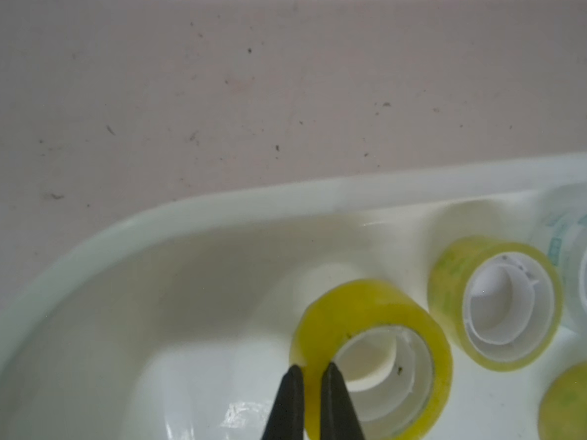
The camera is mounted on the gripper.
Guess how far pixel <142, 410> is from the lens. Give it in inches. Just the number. 4.8
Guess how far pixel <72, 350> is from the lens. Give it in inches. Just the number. 4.6
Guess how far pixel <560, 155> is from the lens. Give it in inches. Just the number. 5.0
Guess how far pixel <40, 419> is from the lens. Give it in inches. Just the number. 4.7
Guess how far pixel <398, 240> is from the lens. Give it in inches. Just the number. 4.8
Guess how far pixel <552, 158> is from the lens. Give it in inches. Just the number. 5.0
